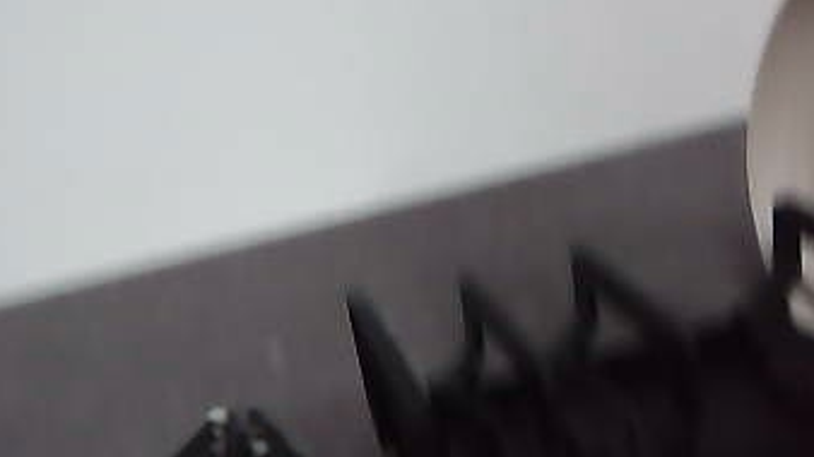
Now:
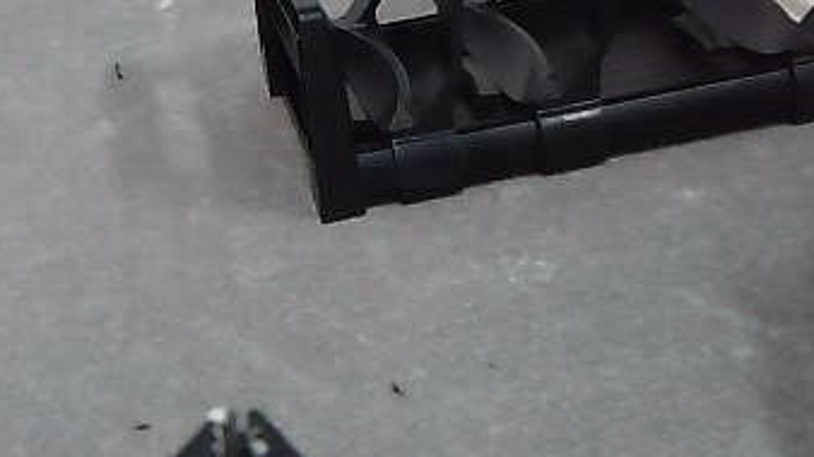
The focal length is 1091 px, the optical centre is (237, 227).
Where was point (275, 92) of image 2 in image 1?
[387, 452]
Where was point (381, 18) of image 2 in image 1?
[480, 381]
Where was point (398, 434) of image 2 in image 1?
out of view
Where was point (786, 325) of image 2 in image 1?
out of view
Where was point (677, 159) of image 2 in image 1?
out of view
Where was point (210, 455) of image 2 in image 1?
on the gripper
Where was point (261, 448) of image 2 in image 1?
on the gripper
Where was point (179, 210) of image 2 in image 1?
out of view
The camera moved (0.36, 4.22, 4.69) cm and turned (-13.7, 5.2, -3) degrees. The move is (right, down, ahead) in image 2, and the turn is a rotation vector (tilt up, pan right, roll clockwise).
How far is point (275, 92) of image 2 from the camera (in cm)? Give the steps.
Same point in image 1: (387, 452)
Lens distortion: small
Without the rotation = (387, 452) rotated by (13.7, -5.2, 3) degrees = (280, 192)
Shift in y = 192 - 92 = 100 px
Pixels from centre = 192 - 227 = -35 px
Depth = (focal length * move down - pixels from centre * move ahead) / shift = (1091 * 4.22 - (-35) * 4.69) / 100 = (4604.02 - (-164.15)) / 100 = 4768.17 / 100 = 47.7 cm
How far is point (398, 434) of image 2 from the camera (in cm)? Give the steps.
Same point in image 1: out of view, so can't triangulate
Depth: about 30.2 cm
